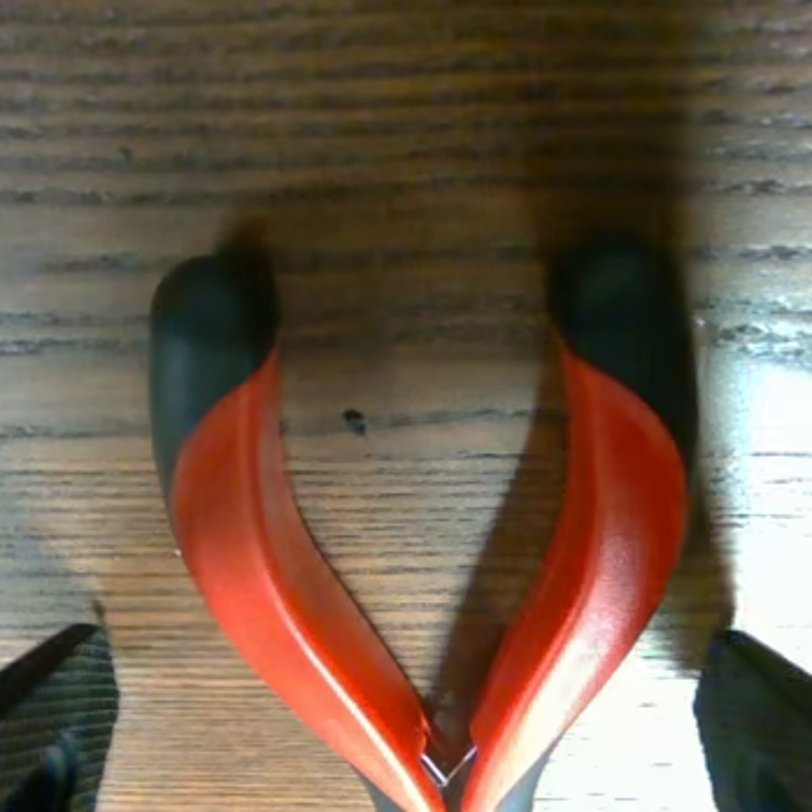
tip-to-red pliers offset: 1.1 cm to the left; 1.5 cm up; 1.0 cm back
